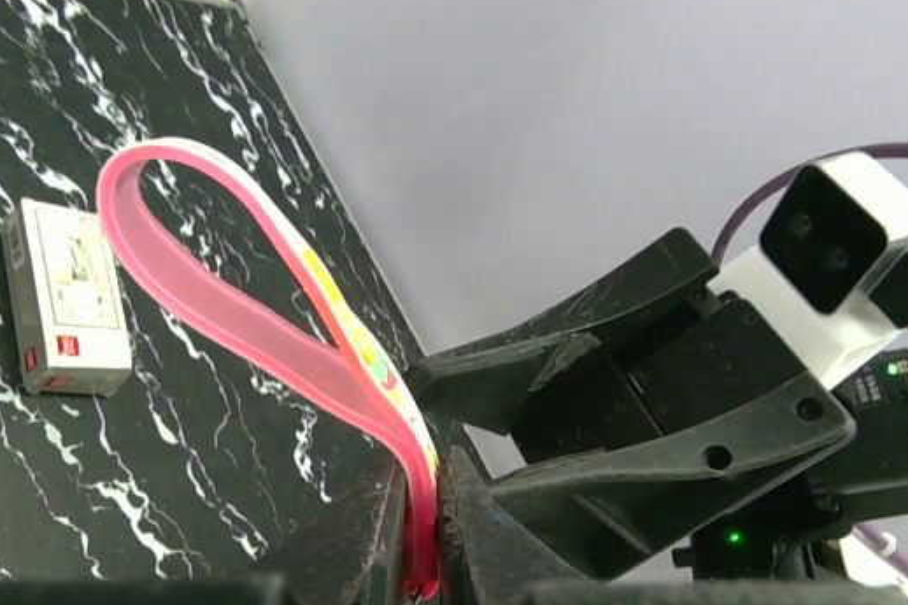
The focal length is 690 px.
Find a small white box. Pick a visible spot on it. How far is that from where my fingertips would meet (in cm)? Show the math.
Where the fingertips would meet: at (422, 448), depth: about 14.9 cm
Small white box: at (70, 330), depth: about 40.3 cm
Forward = object depth - fingertip depth = 40.3 - 14.9 = 25.4 cm
Right of the fingertips: about -21.1 cm
Down from the fingertips: about -3.7 cm
Straight-line distance = sqrt(forward^2 + right^2 + down^2) = sqrt(25.4^2 + (-21.1)^2 + (-3.7)^2) = 33.2 cm
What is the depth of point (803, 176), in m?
0.232
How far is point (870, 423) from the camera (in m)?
0.278
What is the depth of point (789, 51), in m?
0.579
